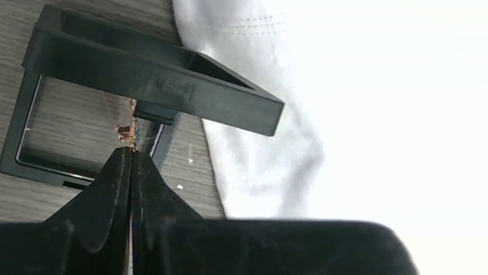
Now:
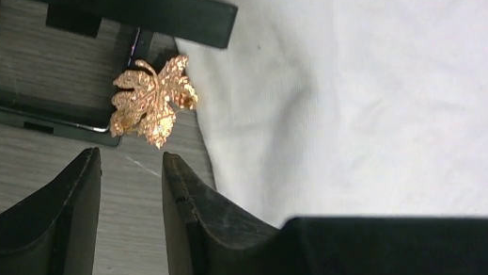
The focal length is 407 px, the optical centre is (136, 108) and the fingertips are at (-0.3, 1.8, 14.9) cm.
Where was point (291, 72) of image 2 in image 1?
[305, 142]
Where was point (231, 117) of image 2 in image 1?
[248, 178]
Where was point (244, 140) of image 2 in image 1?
[258, 199]
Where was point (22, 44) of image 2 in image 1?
[63, 110]
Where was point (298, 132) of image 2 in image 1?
[308, 194]
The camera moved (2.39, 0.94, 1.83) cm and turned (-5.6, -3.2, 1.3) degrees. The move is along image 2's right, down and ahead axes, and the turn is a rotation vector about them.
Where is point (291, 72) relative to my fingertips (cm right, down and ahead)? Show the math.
Match in image 1: (305, 142)
Lens distortion: small
Corrected for the turn = (305, 142) rotated by (5.6, 3.2, -1.3) degrees = (332, 98)
Parallax in x = 332 - 291 = 41 px
Pixels from centre = 332 - 136 = 196 px
Depth = (focal length · move right - pixels from centre · move ahead) / parallax = (407 · 2.39 - 196 · 1.83) / 41 = (972.73 - 358.68) / 41 = 614.05 / 41 = 15.0 cm
Right of the camera = (x - centre x) · depth / focal length = (291 - 136) · 15.0 / 407 = 5.7 cm
Down from the camera = (y - centre y) · depth / focal length = (72 - 108) · 15.0 / 407 = -1.3 cm
From the fingertips = (right, down, depth) - fingertips = (5.7, -1.3, 15.0) - (-0.3, 1.8, 14.9) = (6.0, -3.1, 0.1) cm
Between the fingers? no
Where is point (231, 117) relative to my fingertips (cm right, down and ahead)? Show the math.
Match in image 1: (248, 178)
Lens distortion: small
Corrected for the turn = (248, 178) rotated by (5.6, 3.2, -1.3) degrees = (273, 136)
Parallax in x = 273 - 231 = 42 px
Pixels from centre = 273 - 136 = 137 px
Depth = (focal length · move right - pixels from centre · move ahead) / parallax = (407 · 2.39 - 137 · 1.83) / 42 = (972.73 - 250.71) / 42 = 722.02 / 42 = 17.2 cm
Right of the camera = (x - centre x) · depth / focal length = (231 - 136) · 17.2 / 407 = 4.0 cm
Down from the camera = (y - centre y) · depth / focal length = (117 - 108) · 17.2 / 407 = 0.4 cm
From the fingertips = (right, down, depth) - fingertips = (4.0, 0.4, 17.2) - (-0.3, 1.8, 14.9) = (4.3, -1.4, 2.3) cm
Between the fingers? no
